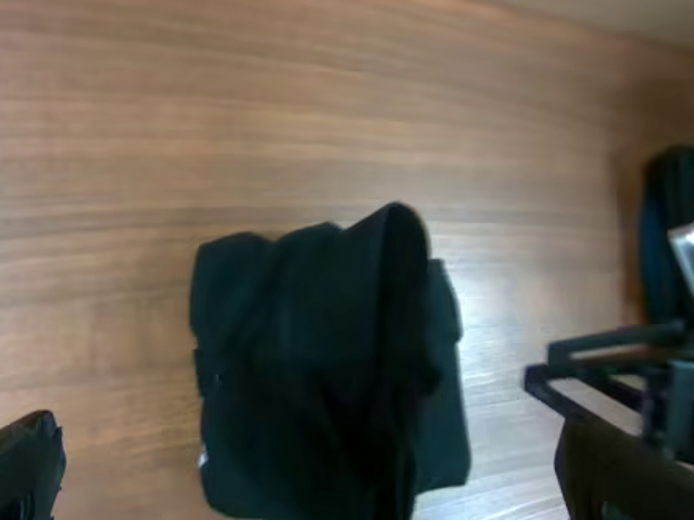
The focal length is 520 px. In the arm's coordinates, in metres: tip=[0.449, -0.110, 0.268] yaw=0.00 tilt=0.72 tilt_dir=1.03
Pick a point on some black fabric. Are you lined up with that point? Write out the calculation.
Black fabric: at (324, 323)
Spot straight below the gripper: (141, 358)
Error right in the image: about 0.110 m
Error up in the image: about 0.025 m
Image right, in the arm's axes = (cos(yaw), sin(yaw)) = (cos(0.00), sin(0.00)) = (1.000, 0.000)
Image up, in the arm's axes = (-sin(yaw), cos(yaw)) = (0.000, 1.000)
Move = error right * image right + error up * image up = 0.110 * (1.000, 0.000) + 0.025 * (0.000, 1.000) = (0.110, 0.025) m
New position = tip + move = (0.449, -0.110) + (0.110, 0.025) = (0.559, -0.085) m
Distance to move = sqrt(0.110^2 + 0.025^2) = 0.113 m
Lined up (within 0.02 m)? 0.113 >= 0.02, so no
